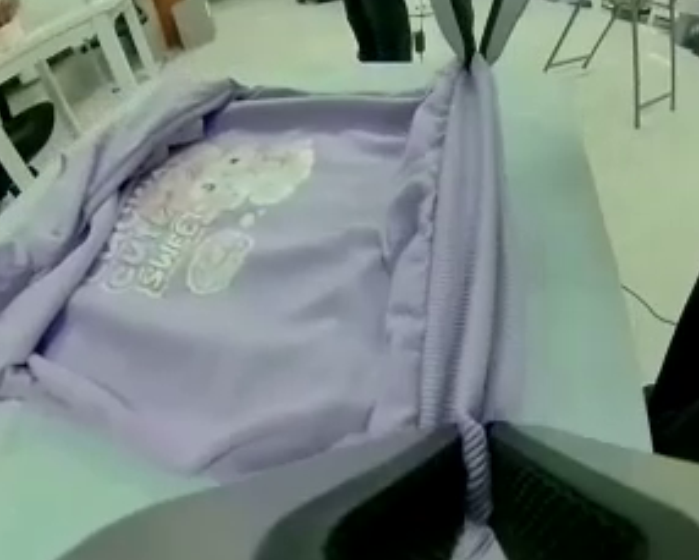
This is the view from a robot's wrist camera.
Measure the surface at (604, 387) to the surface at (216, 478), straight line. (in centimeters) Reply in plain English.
The surface at (216, 478) lies at a distance from the surface at (604, 387) of about 18.9 centimeters.
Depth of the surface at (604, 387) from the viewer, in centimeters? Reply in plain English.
In camera coordinates, the surface at (604, 387) has a depth of 14.4 centimeters.
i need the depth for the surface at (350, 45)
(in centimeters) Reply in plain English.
Seen from the camera, the surface at (350, 45) lies at a depth of 235.2 centimeters.
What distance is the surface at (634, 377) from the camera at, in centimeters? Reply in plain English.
Seen from the camera, the surface at (634, 377) lies at a depth of 14.2 centimeters.
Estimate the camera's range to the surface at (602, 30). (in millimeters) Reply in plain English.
From where the picture was taken, the surface at (602, 30) is about 2123 millimeters away.
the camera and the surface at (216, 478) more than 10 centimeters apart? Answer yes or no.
Yes
